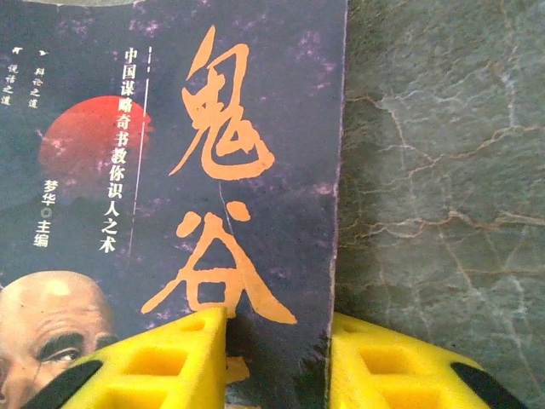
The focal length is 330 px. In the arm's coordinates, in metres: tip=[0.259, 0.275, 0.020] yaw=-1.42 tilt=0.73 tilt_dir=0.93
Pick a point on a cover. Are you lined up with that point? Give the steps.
Cover: at (171, 127)
Where the gripper would land if it went straight down: (277, 327)
Offset right in the picture ≈ -0.032 m
Offset up in the picture ≈ 0.058 m
Picture right, in the arm's axes = (cos(yaw), sin(yaw)) = (cos(-1.42), sin(-1.42)) = (0.150, -0.989)
Picture up, in the arm's axes = (-sin(yaw), cos(yaw)) = (0.989, 0.150)
Move = offset right × picture right + offset up × picture up = -0.032 × (0.150, -0.989) + 0.058 × (0.989, 0.150) = (0.053, 0.040) m
New position = tip + move = (0.259, 0.275) + (0.053, 0.040) = (0.312, 0.315) m
Length of the move = √(0.053² + 0.040²) = 0.066 m
Lined up (within 0.02 m)? 0.066 ≥ 0.02, so no
